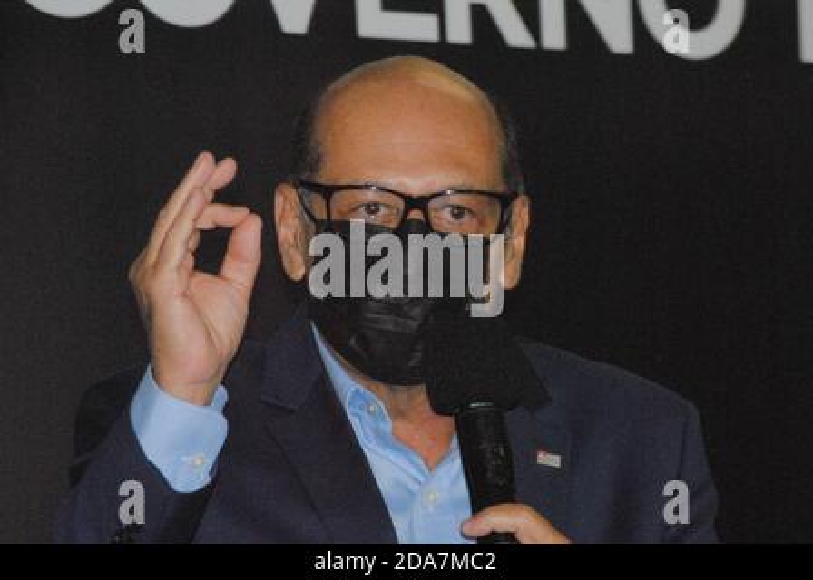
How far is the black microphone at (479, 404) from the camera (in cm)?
275.4
